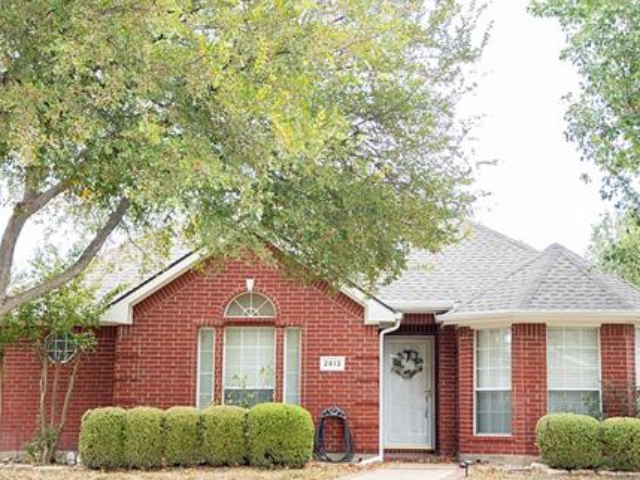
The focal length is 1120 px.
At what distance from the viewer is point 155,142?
1100 centimetres

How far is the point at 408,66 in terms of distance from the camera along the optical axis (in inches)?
582

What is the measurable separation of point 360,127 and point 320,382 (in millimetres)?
6032

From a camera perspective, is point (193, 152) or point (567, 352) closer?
point (193, 152)

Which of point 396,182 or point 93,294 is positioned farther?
point 93,294

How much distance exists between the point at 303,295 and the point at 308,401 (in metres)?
1.87

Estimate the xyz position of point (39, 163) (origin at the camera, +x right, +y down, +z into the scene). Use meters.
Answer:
(-3.01, -0.83, 12.17)

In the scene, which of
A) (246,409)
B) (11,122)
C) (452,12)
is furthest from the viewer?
(246,409)

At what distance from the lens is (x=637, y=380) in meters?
19.2

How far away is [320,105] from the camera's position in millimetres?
12819

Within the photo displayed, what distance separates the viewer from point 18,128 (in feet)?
35.1

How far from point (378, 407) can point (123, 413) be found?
14.5ft

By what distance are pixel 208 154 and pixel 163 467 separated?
7.84 m

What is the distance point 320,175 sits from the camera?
572 inches

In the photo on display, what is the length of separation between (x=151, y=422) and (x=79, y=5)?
8.88m

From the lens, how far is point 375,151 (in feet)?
51.2

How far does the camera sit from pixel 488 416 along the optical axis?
64.5ft

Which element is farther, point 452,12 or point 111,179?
point 452,12

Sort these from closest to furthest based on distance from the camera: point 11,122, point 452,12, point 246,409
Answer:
point 11,122, point 452,12, point 246,409

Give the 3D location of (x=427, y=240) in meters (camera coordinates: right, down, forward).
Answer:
(1.56, 0.01, 16.20)

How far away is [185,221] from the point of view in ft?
53.0

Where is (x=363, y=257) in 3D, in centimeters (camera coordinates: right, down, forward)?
(62, 24, 1594)

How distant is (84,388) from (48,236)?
3.88 metres
